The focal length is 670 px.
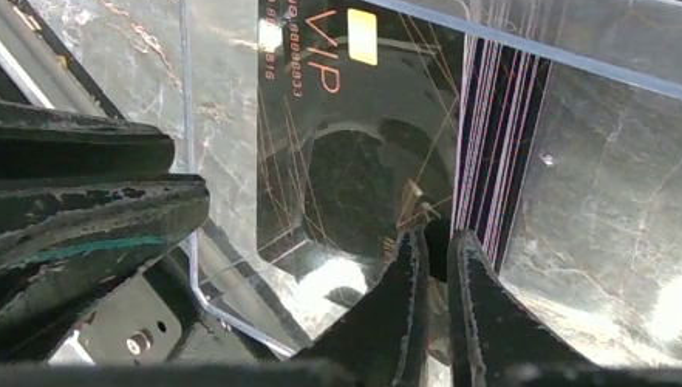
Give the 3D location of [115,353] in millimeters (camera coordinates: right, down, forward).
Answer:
(-108, 78, 352)

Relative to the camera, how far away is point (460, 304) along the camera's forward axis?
0.098 meters

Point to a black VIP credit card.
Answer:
[328,124]

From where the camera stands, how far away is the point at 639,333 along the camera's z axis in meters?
0.174

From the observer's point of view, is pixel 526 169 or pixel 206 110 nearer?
pixel 526 169

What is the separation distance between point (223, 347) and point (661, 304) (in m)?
0.198

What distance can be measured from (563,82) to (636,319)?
6.8cm

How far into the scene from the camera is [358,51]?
0.454 feet

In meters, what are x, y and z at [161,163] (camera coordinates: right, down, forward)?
(-0.033, -0.006, 0.135)

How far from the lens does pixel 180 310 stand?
30.8 centimetres

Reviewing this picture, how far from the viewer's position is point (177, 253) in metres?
0.307

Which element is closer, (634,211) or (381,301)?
(381,301)

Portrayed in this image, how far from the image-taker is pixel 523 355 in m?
0.078

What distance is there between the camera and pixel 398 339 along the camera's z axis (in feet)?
0.283

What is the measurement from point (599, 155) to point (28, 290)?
0.415ft

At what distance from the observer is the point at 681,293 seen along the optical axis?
0.161 meters

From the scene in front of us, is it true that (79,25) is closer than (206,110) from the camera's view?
No

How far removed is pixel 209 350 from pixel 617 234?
20.4cm
